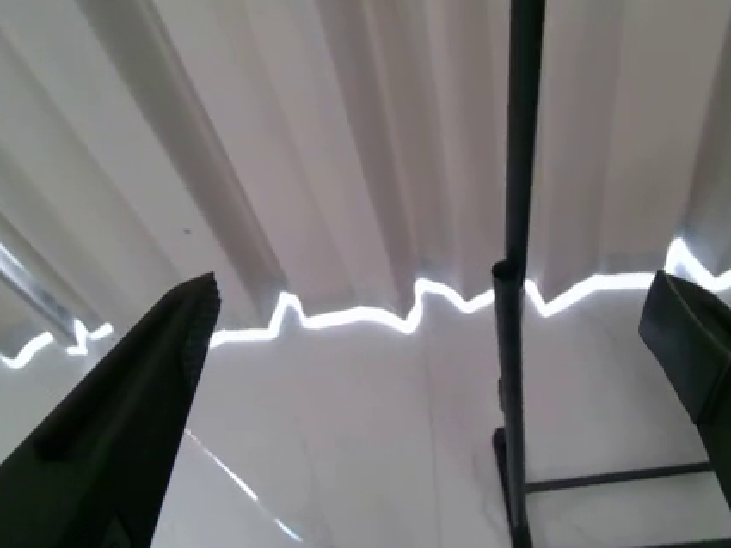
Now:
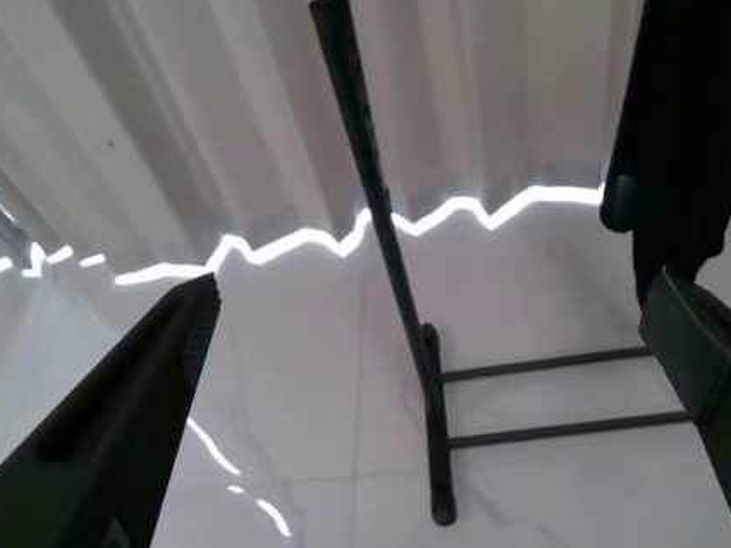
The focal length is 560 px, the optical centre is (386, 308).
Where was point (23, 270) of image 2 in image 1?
[67, 348]
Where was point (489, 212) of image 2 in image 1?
[546, 298]
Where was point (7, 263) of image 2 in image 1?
[48, 340]
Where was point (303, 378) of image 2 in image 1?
[377, 482]
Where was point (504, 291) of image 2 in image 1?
[575, 388]
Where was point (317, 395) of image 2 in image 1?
[393, 502]
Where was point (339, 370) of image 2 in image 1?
[414, 473]
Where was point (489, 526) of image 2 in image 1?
out of view
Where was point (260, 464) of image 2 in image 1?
out of view
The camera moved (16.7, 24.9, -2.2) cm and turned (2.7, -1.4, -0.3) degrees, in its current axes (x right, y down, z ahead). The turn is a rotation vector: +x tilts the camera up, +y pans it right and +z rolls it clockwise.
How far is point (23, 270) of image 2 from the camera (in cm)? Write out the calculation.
In image 1: (67, 348)
Lens distortion: small
Corrected for the turn = (67, 348) rotated by (-2.7, 1.4, 0.3) degrees = (83, 372)
Shift in y = 372 - 270 = 102 px
Pixels from centre = 372 - 308 = 64 px
Depth = (focal length · move down - pixels from centre · move ahead) / shift = (560 · 24.9 - 64 · (-2.2)) / 102 = (13944 - (-140.8)) / 102 = 14084.8 / 102 = 138.1 cm
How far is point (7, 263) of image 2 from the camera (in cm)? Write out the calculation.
In image 1: (48, 340)
Lens distortion: small
Corrected for the turn = (48, 340) rotated by (-2.7, 1.4, 0.3) degrees = (65, 364)
Shift in y = 364 - 263 = 101 px
Pixels from centre = 364 - 308 = 56 px
Depth = (focal length · move down - pixels from centre · move ahead) / shift = (560 · 24.9 - 56 · (-2.2)) / 101 = (13944 - (-123.2)) / 101 = 14067.2 / 101 = 139.3 cm
